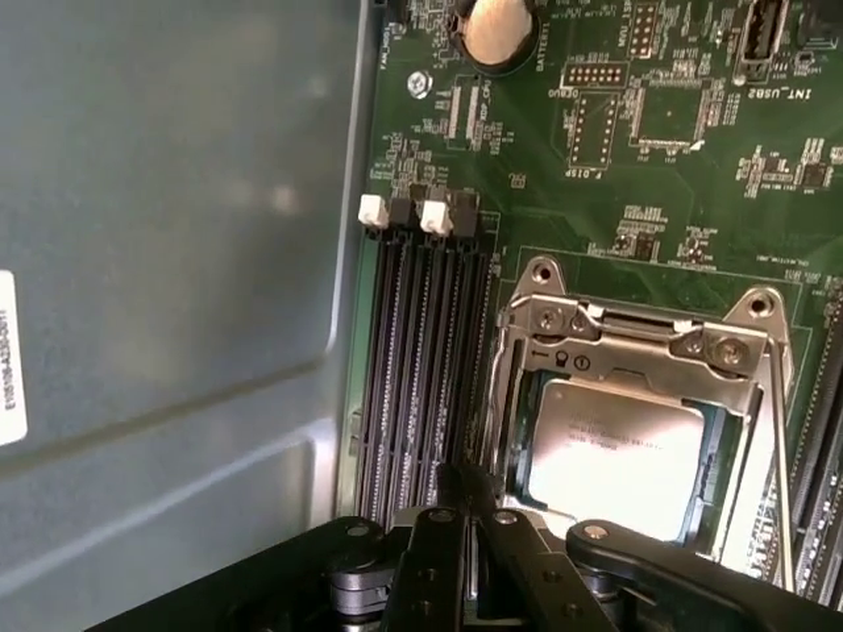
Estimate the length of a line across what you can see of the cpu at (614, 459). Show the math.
True span ≈ 4.4 cm
Opposite edges: (532, 440), (697, 478)
Apparent span = √((697 − 532)² + (478 − 440)²) = 169 px
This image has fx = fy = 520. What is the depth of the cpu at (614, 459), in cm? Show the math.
Distance = focal length × true span ÷ apparent span = 520 × 4.4 ÷ 169 = 13.5 cm
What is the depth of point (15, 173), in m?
0.082
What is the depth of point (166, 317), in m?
0.114
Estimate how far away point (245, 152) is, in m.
0.126
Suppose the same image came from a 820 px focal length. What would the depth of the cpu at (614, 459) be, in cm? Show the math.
Distance = focal length × true span ÷ apparent span = 820 × 4.4 ÷ 169 = 21.3 cm
